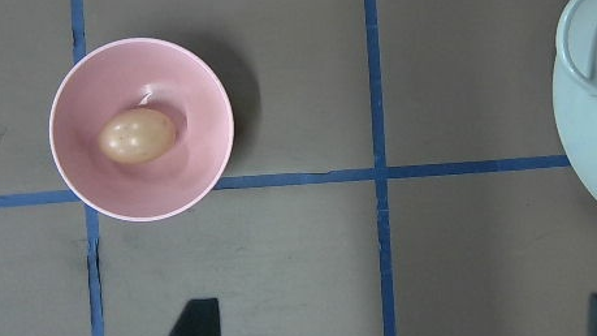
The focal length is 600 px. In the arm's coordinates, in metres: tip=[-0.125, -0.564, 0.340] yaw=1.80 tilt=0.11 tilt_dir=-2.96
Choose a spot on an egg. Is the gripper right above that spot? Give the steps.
Egg: at (138, 134)
Going straight down, the gripper lands at: (365, 166)
Gap right in the picture: about -0.177 m
Gap up in the picture: about 0.030 m
Picture right, in the arm's axes = (cos(yaw), sin(yaw)) = (cos(1.80), sin(1.80)) = (-0.227, 0.974)
Picture up, in the arm's axes = (-sin(yaw), cos(yaw)) = (-0.974, -0.227)
Move = gap right * picture right + gap up * picture up = -0.177 * (-0.227, 0.974) + 0.030 * (-0.974, -0.227) = (0.011, -0.179) m
Target = tip + move = (-0.125, -0.564) + (0.011, -0.179) = (-0.114, -0.743) m
Length of the move = sqrt(0.011^2 + (-0.179)^2) = 0.179 m
Lined up (within 0.02 m)? 0.179 >= 0.02, so no
